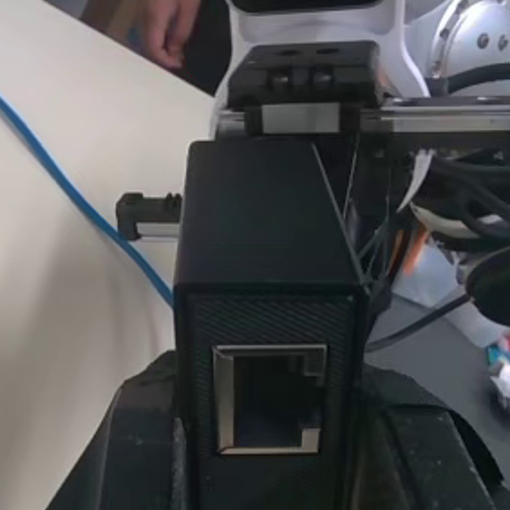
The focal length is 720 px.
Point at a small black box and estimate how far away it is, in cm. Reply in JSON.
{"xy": [270, 306], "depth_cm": 7.4}
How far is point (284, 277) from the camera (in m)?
0.074
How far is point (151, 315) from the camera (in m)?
0.330
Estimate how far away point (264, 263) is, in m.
0.077
